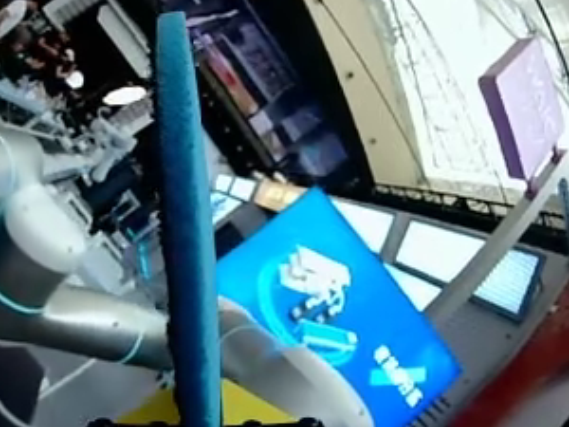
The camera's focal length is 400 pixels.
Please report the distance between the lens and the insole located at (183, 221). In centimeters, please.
6.3

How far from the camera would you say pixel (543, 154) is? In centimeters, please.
199.9

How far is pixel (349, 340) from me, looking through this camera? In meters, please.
1.550

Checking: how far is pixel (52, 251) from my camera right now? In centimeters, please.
35.8

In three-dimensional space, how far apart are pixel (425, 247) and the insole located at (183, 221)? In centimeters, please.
373.4

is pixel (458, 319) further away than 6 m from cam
no

